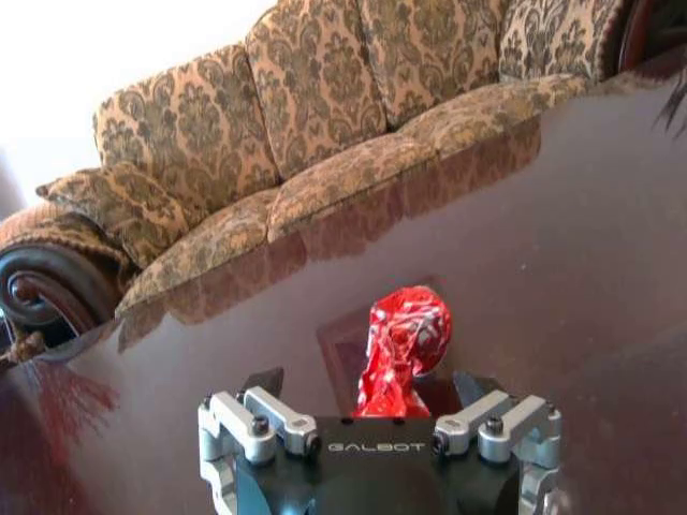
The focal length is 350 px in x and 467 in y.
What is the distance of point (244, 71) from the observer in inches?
60.99

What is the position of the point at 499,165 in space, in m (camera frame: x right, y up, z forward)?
(0.255, 0.122, 0.578)

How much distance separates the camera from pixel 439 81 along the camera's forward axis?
5.013 feet

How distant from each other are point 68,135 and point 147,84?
618mm

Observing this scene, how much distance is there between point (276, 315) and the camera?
1.529 feet

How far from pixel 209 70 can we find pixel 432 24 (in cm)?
98.1

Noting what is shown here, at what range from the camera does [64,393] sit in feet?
1.746

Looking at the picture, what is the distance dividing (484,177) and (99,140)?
1664 millimetres

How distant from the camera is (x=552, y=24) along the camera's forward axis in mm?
1219

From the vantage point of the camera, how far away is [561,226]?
1.139ft

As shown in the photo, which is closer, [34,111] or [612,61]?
[612,61]

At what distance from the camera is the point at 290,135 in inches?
61.43

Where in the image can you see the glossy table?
[537, 215]

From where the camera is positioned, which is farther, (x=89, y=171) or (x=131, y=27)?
(x=131, y=27)

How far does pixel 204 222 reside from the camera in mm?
1415

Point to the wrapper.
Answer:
(406, 343)

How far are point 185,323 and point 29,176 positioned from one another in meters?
1.911

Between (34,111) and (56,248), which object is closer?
(56,248)

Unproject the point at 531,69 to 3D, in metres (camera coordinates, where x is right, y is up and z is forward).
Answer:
(0.702, 0.552, 1.313)
